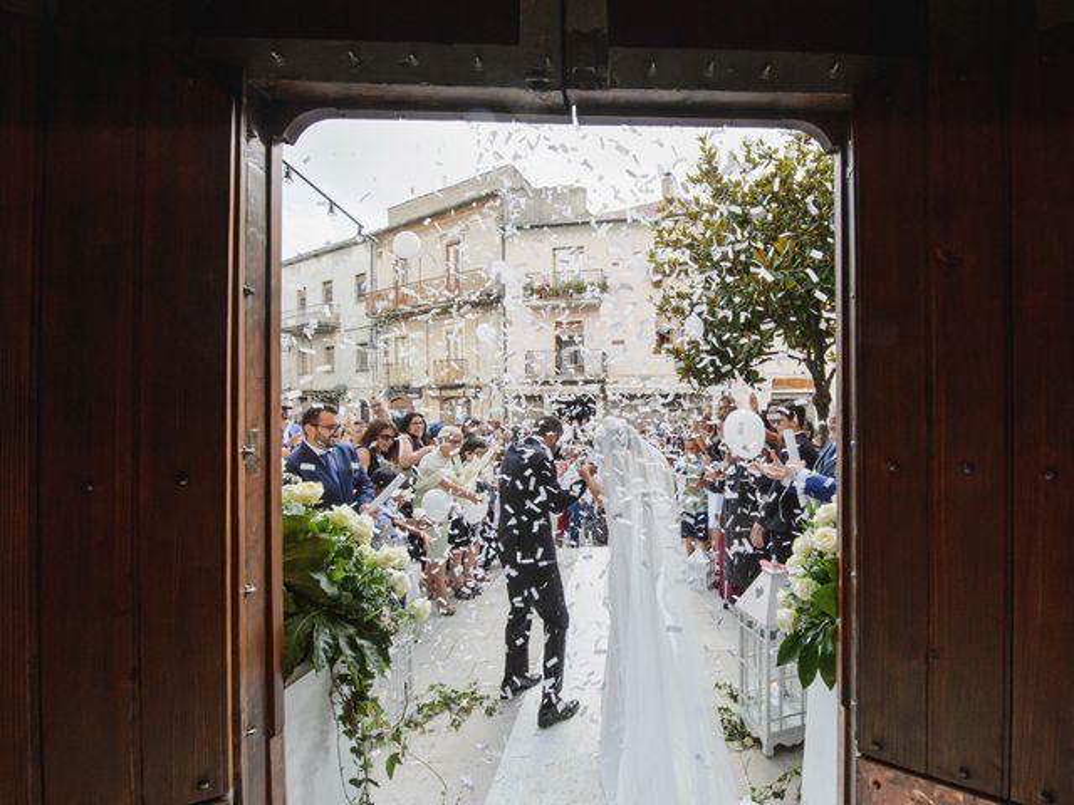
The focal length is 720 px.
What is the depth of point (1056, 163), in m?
1.836
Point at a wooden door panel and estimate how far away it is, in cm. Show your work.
Location: (890, 426)
Opposite edges: (890, 84), (900, 763)
Span in pixels = sqrt((900 - 890)^2 + (763 - 84)^2) = 679 px
Real span: about 187.9 cm
Distance = focal length * real span / span in pixels = 720 * 187.9 / 679 = 199.2 cm
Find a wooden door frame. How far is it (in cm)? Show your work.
Location: (638, 116)
Opposite edges: (291, 86), (855, 443)
Span in pixels = sqrt((855 - 291)^2 + (443 - 86)^2) = 667 px
Real span: about 203.1 cm
Distance = focal length * real span / span in pixels = 720 * 203.1 / 667 = 219.2 cm
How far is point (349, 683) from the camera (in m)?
2.766
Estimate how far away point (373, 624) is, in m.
2.818
